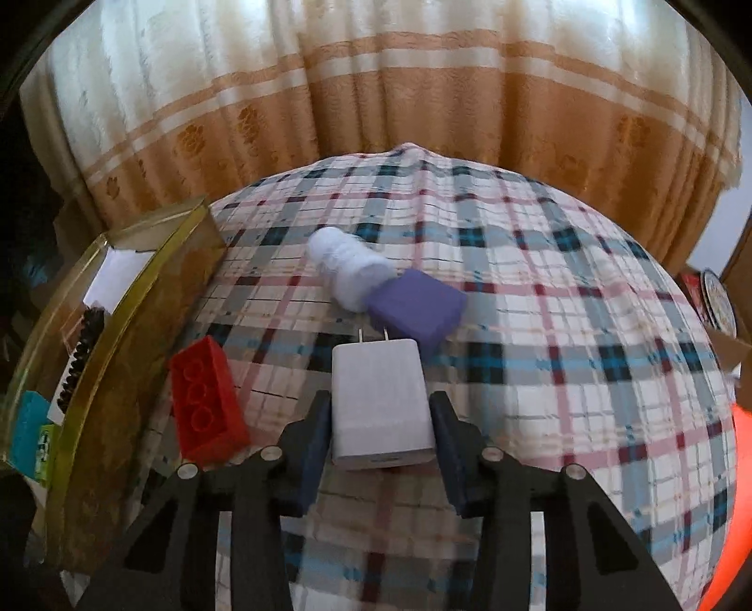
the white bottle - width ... 3 centimeters
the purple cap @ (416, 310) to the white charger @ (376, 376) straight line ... 4 centimeters
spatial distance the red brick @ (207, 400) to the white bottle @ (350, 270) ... 10 centimeters
